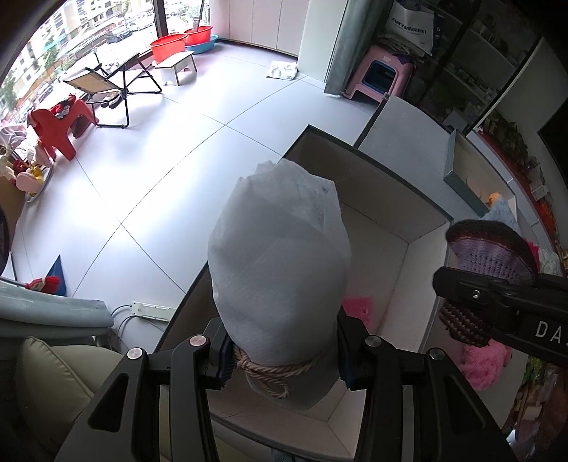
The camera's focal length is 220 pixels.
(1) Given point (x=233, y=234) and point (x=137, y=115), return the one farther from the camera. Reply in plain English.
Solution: Comparing how far point (x=233, y=234) and point (x=137, y=115) are from the camera, the farther is point (x=137, y=115).
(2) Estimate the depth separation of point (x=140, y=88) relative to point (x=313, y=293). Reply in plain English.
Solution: The offset in depth of point (x=140, y=88) relative to point (x=313, y=293) is 1.046 m.
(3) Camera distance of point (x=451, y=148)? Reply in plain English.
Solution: Looking through the camera, point (x=451, y=148) is about 0.370 m away.
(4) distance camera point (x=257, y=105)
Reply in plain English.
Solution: The camera depth at point (x=257, y=105) is 1.091 m.
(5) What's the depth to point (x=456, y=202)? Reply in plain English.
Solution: The image puts point (x=456, y=202) at a depth of 0.343 m.
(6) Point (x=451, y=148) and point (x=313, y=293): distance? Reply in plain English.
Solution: Measured in 3D, the distance from point (x=451, y=148) to point (x=313, y=293) is 0.537 m.
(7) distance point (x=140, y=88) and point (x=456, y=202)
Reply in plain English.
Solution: The distance separating point (x=140, y=88) and point (x=456, y=202) is roughly 2.015 m.
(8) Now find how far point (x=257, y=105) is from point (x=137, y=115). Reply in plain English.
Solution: Point (x=137, y=115) and point (x=257, y=105) are 0.803 m apart.
